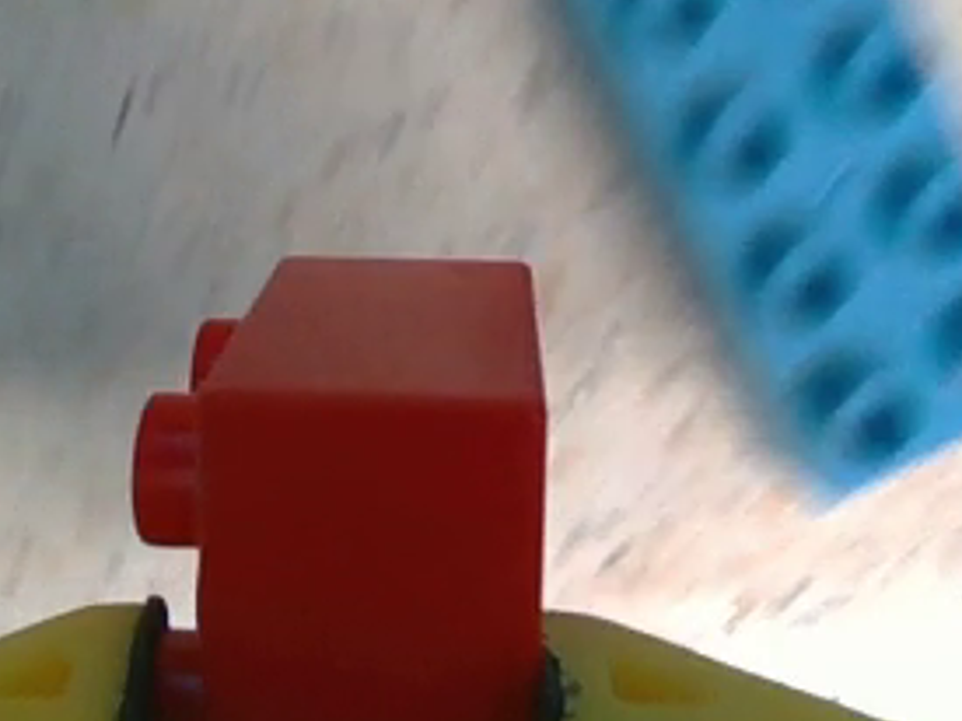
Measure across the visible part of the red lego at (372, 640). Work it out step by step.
True size: about 2.4 cm
Edge pixels: (166, 640), (543, 640)
Apparent size = 543 - 166 = 377 px
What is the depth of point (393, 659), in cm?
7.9
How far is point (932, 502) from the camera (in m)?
0.17
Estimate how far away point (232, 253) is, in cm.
16.2
